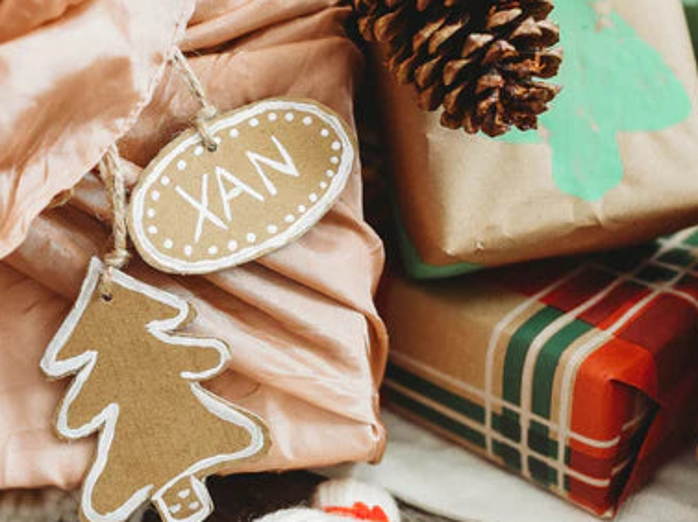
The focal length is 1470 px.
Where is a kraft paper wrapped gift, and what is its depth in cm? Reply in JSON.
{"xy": [598, 110], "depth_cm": 50.7}
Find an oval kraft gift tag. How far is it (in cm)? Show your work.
Position in the image: (239, 186)
Edges: (134, 243), (347, 128)
Size in the image = sqrt((347 - 134)**2 + (243 - 128)**2) = 242 px
Physical size ~ 7.6 cm
Distance from the camera = focal length * physical size / size in the image = 1470 * 7.6 / 242 = 46.2 cm
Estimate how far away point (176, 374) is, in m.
0.46
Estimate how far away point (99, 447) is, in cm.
46.1
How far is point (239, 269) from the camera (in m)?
0.47
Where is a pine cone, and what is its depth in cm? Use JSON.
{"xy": [460, 8], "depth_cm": 45.5}
